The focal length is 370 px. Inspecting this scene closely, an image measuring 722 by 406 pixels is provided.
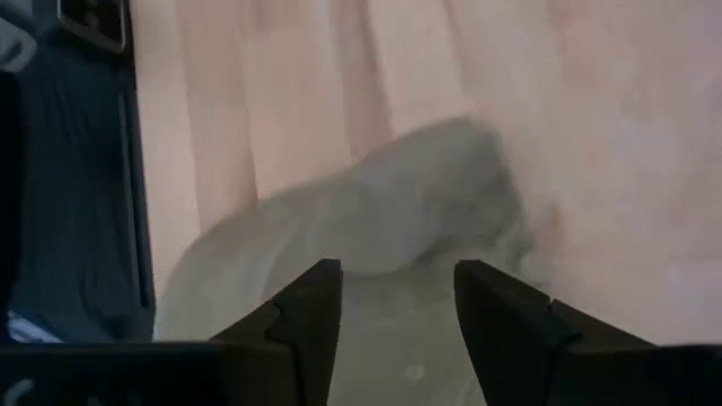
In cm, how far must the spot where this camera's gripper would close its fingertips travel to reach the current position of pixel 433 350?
8.2

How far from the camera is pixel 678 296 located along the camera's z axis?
16.7cm

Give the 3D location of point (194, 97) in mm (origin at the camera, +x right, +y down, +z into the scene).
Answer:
(-122, -79, 264)

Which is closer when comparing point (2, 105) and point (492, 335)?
point (492, 335)

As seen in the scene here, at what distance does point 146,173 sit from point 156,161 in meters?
0.012

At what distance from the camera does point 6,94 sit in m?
0.320

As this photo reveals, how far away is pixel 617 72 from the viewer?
183mm

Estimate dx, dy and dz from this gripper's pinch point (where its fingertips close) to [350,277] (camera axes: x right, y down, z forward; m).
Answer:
(-0.017, 0.017, 0.070)

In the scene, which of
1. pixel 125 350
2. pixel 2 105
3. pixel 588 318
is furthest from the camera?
pixel 2 105

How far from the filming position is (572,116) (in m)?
0.187

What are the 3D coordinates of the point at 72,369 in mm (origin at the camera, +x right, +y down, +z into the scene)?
(-28, 16, 35)

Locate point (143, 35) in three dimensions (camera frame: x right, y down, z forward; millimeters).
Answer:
(-172, -134, 284)

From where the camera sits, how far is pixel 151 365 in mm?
35

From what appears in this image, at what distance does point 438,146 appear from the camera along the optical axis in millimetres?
198

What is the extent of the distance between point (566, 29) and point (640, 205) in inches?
3.86

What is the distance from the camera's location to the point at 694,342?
164mm

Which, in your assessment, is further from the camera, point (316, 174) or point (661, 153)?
point (316, 174)

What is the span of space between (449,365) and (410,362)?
0.059 ft

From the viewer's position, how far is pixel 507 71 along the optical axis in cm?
19.9

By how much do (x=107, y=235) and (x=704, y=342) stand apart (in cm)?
37.2

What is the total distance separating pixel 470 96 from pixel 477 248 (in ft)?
0.279

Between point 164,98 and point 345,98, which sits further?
point 164,98

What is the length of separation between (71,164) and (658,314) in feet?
1.340

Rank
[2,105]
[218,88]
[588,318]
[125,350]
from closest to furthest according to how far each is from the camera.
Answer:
[125,350], [588,318], [218,88], [2,105]

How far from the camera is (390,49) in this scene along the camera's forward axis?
22.1 cm

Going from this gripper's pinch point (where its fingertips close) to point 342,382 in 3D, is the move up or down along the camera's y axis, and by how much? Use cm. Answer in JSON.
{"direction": "down", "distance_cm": 5.9}

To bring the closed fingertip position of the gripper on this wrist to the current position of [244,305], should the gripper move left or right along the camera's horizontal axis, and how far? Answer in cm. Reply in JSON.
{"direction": "left", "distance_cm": 7.1}
